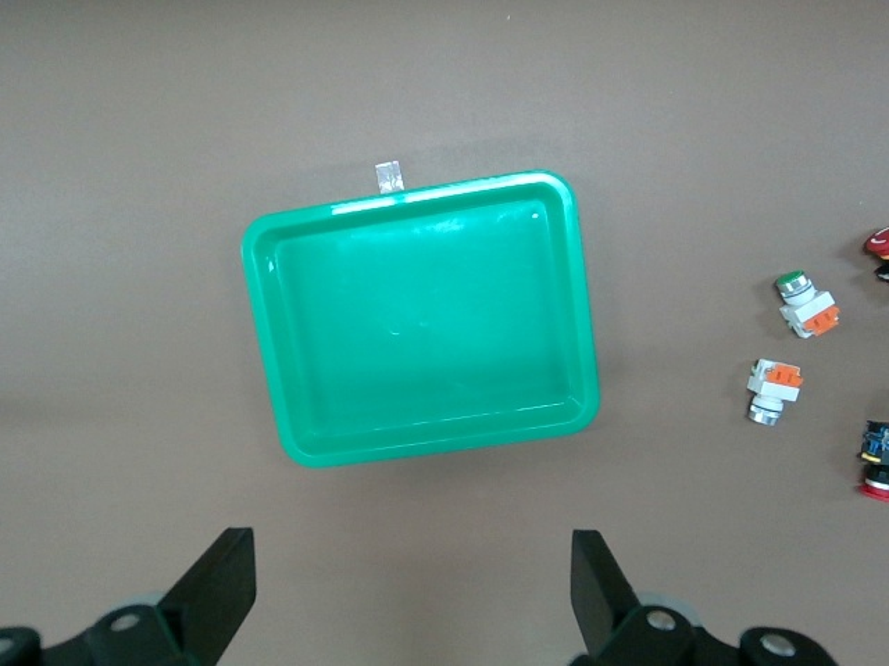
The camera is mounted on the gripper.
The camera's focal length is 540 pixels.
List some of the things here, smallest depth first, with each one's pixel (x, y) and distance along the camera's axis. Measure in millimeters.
white orange toy: [807, 311]; 542 mm
white orange toy: [773, 383]; 548 mm
green plastic tray: [443, 318]; 564 mm

